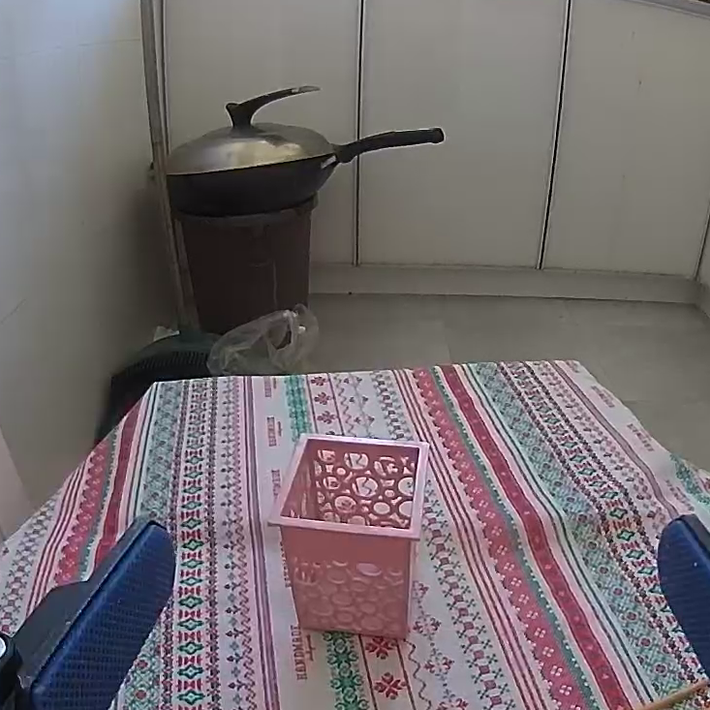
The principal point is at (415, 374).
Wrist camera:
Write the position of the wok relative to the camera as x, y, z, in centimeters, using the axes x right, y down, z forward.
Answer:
(-26.3, -28.3, 83.9)
